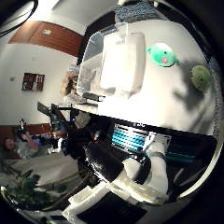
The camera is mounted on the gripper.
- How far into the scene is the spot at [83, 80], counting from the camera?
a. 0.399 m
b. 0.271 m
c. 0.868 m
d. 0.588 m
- a.
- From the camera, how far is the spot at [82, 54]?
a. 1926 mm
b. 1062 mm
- a.
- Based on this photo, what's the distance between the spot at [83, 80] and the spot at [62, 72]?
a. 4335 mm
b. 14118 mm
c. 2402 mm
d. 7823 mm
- c.
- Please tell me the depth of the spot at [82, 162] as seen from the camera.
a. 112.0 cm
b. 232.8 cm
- a.
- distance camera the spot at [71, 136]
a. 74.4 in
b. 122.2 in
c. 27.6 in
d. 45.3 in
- c.
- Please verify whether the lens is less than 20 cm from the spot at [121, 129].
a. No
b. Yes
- a.
